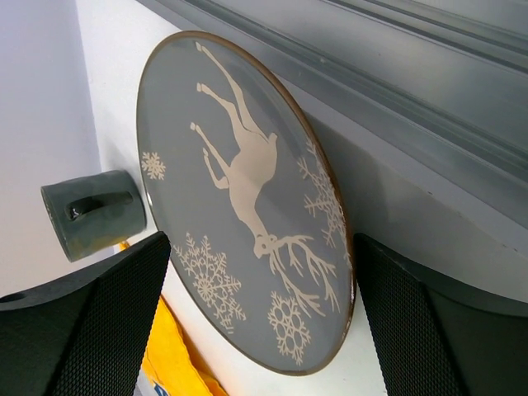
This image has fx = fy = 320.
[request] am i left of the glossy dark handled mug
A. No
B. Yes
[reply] A. No
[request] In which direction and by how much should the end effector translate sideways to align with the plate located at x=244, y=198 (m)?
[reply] left by 0.010 m
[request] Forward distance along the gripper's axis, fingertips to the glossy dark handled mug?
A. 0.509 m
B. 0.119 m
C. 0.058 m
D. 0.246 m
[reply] B. 0.119 m
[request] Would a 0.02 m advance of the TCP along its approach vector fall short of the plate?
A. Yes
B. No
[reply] A. Yes
